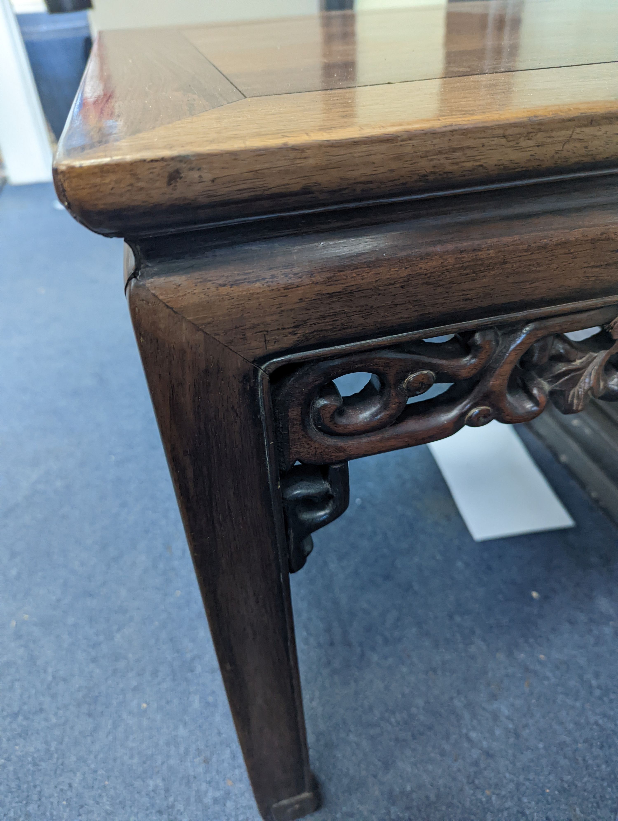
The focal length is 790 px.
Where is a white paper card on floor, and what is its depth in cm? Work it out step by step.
Location: (498, 483)
Endpoints: (442, 439), (554, 529)
Size in the image = √((554 - 442)² + (529 - 439)²) = 144 px
True size ≈ 16.7 cm
Distance = focal length · true size / size in the image = 790 · 16.7 / 144 = 91.6 cm
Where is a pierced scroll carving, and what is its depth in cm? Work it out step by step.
Location: (311, 505)
Endpoints: (290, 571), (327, 465)
Size in the image = √((327 - 290)² + (571 - 465)²) = 112 px
True size ≈ 7.1 cm
Distance = focal length · true size / size in the image = 790 · 7.1 / 112 = 50.1 cm
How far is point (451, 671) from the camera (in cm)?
72.8
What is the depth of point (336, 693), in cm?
71.4
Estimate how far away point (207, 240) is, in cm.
39.3
